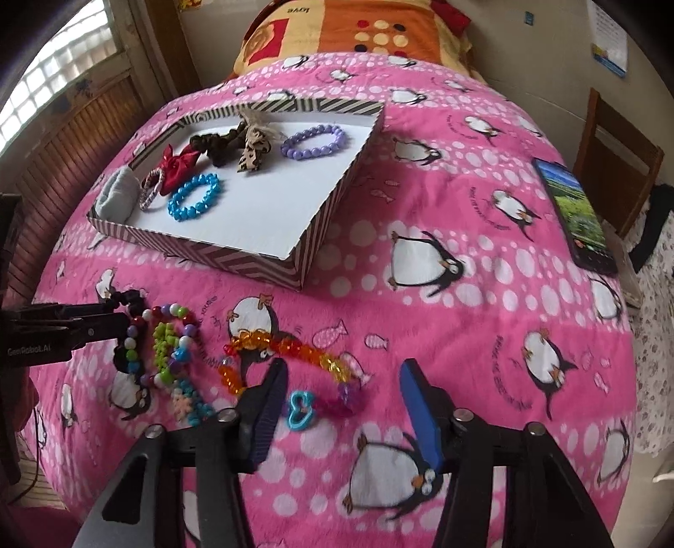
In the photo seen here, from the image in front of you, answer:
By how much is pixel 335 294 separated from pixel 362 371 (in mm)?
51

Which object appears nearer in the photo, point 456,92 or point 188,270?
point 188,270

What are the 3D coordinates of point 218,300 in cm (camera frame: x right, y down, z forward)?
(-8.4, 0.1, 16.8)

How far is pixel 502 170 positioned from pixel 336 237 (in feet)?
0.65

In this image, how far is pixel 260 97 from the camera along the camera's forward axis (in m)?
0.31

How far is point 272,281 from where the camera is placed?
0.527 feet

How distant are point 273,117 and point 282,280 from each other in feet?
0.85

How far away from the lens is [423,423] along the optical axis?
8.1 cm

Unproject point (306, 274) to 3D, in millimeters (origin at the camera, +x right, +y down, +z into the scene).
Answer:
(-21, -16, 165)

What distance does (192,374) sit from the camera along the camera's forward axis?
144mm

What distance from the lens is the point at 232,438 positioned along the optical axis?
69 mm

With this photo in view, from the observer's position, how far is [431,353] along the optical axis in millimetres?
141

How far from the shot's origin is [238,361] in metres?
0.15

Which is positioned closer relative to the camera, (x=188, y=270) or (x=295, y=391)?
(x=295, y=391)

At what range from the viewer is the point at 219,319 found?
6.30 inches

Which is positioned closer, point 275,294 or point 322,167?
point 275,294

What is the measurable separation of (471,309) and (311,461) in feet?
0.43

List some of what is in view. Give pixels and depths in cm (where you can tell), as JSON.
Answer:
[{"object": "striped tray", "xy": [236, 258], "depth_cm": 14.5}, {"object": "pillow", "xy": [358, 33]}, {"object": "blue heart", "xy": [292, 410], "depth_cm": 13.1}, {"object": "phone", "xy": [575, 210]}, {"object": "wooden chair", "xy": [619, 165]}, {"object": "purple bracelet", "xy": [313, 142]}]
